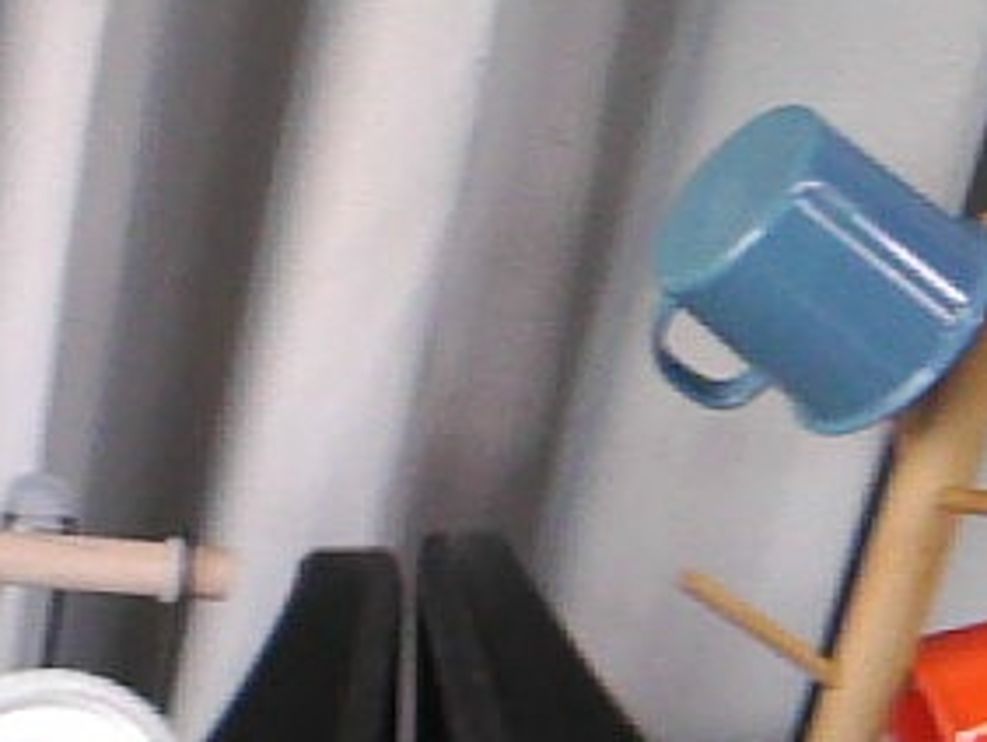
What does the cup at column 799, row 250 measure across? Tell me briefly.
I'd say 9.2 cm.
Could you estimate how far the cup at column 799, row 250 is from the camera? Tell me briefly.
Looks like 46.7 cm.
